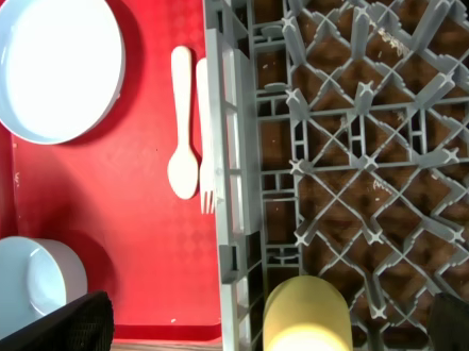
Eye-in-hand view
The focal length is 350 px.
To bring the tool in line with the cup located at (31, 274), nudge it left.
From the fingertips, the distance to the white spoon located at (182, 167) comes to 28.5 centimeters.
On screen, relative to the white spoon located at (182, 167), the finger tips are lower.
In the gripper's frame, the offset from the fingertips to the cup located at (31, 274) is 28.6 centimeters left, 19.9 centimeters down and 25.1 centimeters forward.
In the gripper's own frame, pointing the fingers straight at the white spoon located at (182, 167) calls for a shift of 9.3 centimeters left and 6.4 centimeters down.
